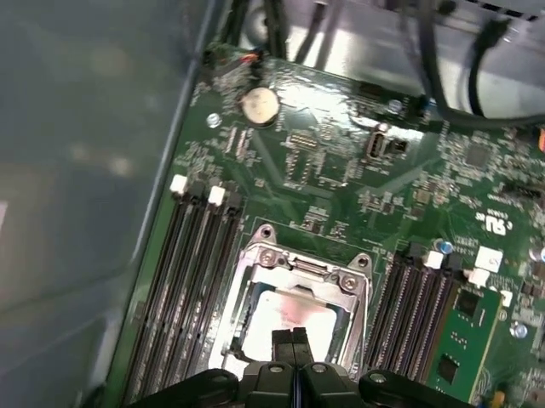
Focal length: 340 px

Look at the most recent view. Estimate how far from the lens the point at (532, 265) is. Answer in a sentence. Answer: It's roughly 18.4 cm from the lens.
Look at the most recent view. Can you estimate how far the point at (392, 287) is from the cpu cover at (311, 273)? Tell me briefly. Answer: About 4.5 cm.
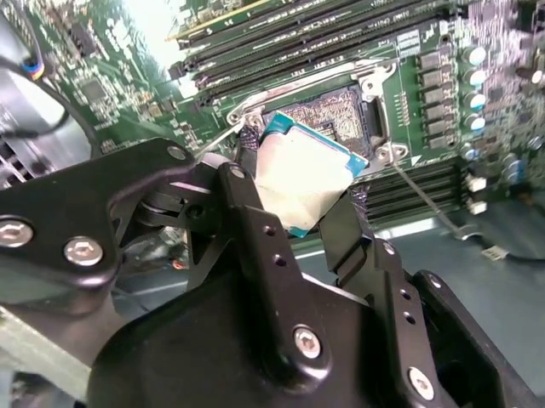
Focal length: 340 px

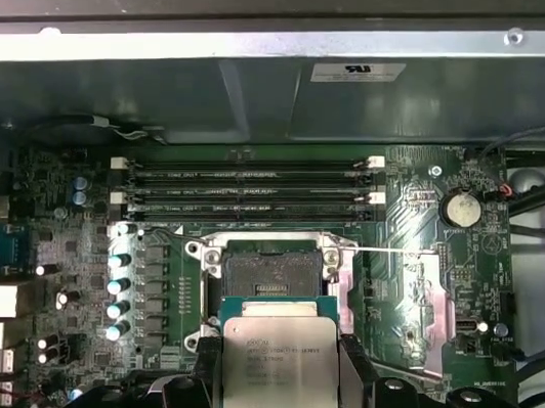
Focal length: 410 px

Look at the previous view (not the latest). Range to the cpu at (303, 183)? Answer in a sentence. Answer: I'd estimate 14.6 cm.
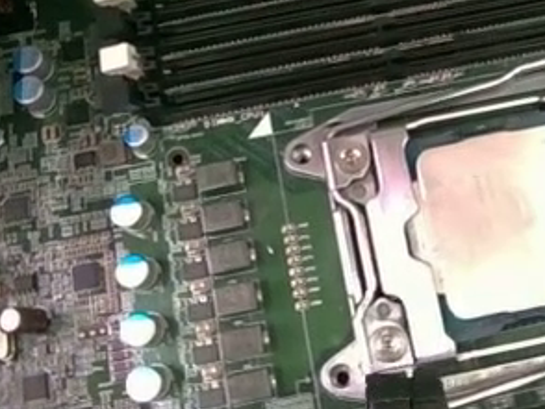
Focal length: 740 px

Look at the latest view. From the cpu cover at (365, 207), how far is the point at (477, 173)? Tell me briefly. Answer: Somewhere around 2.9 cm.
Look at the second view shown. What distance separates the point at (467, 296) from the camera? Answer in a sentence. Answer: That's 19.7 cm.
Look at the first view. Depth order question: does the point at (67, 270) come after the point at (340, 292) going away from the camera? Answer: no
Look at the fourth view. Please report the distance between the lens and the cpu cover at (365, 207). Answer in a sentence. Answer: It's 18.3 cm away.
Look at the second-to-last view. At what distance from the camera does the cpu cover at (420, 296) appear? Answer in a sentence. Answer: The cpu cover at (420, 296) sits about 24.2 cm away.
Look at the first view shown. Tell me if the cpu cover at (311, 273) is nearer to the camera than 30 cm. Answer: yes
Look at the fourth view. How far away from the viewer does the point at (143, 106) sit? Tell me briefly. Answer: Close to 18.7 cm.
